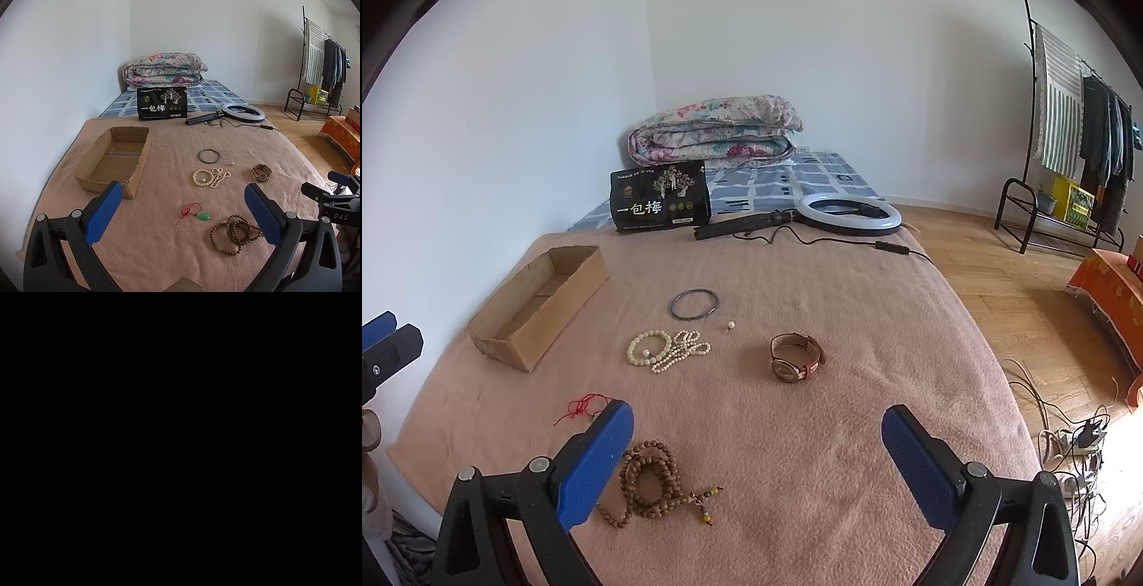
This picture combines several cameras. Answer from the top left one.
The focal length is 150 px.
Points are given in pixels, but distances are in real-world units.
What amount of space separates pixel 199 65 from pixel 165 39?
669mm

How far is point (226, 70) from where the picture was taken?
160.8 cm

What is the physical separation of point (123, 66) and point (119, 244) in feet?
4.701

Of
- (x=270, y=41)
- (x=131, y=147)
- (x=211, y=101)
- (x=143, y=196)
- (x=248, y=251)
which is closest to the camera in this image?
(x=248, y=251)

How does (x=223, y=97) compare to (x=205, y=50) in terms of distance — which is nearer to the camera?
(x=223, y=97)

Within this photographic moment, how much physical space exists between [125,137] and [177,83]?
2.947 ft

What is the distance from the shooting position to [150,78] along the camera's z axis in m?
1.165

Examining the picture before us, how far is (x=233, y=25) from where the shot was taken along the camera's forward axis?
4.107ft

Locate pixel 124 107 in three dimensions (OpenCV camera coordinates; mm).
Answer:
(-362, -250, 893)

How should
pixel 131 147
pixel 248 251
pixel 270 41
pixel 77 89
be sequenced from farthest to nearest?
pixel 270 41
pixel 77 89
pixel 131 147
pixel 248 251

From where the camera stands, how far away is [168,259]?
0.219m

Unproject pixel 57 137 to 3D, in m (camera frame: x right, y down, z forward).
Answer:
(-0.487, -0.026, 0.429)

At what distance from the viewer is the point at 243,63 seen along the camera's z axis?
155.7 centimetres

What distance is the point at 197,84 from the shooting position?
1.284 metres

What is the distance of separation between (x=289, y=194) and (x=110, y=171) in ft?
1.734

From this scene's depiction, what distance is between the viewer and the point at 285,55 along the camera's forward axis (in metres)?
1.434

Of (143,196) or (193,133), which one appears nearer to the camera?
(143,196)

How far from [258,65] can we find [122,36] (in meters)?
1.698

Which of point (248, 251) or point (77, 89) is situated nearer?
point (248, 251)

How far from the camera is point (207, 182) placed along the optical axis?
38.4cm

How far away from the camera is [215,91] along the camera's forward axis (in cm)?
119.8

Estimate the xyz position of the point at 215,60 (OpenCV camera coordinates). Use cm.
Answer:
(42.5, -103.8, 153.6)

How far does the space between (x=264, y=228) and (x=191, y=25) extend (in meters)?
1.869
